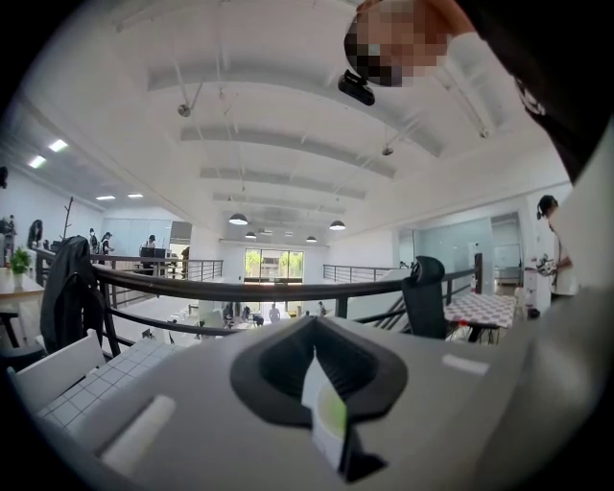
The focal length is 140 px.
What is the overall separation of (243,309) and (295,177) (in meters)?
5.451

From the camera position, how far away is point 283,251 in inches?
248.35

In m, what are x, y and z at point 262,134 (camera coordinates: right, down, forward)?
(-1.030, -2.377, 2.555)

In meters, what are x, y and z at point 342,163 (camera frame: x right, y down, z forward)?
(0.823, -2.128, 3.383)

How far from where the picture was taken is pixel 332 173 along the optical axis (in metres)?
3.807

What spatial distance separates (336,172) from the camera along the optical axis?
3756 millimetres

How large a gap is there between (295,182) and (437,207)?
3832mm

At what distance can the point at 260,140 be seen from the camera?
101.30 inches

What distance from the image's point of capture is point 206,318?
4.359 meters

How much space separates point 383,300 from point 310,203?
396.8 cm

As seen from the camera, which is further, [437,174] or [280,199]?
[280,199]

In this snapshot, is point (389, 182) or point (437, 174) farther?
point (389, 182)

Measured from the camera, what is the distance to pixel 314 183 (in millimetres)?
4305

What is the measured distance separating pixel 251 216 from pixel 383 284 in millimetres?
5699

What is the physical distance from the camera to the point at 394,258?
4089mm

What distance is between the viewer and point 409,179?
3.346 m

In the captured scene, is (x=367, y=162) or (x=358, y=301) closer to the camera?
(x=358, y=301)
